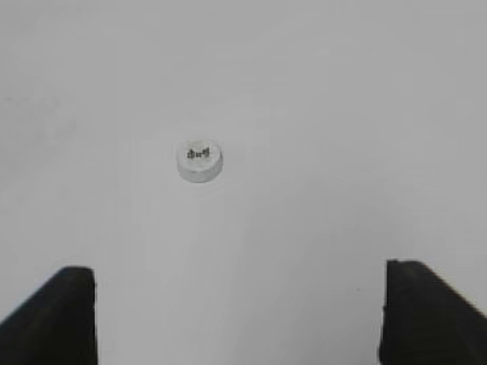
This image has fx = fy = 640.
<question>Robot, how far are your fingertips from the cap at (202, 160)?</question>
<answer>30.1 centimeters</answer>
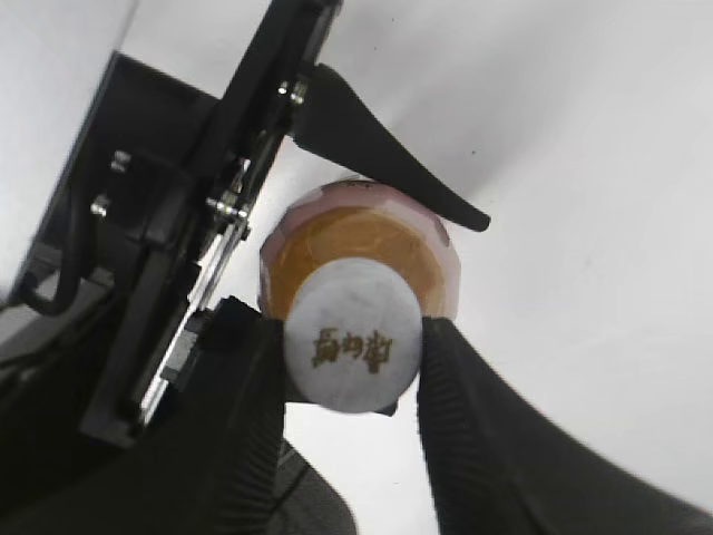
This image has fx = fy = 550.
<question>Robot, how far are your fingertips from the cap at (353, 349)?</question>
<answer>1.2 centimeters</answer>
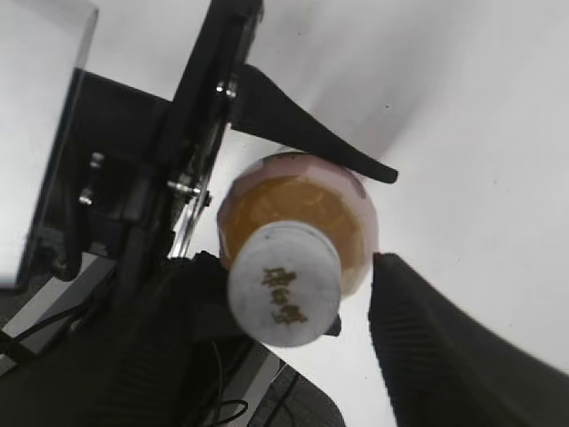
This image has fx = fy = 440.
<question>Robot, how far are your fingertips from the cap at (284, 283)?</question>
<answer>1.0 centimeters</answer>
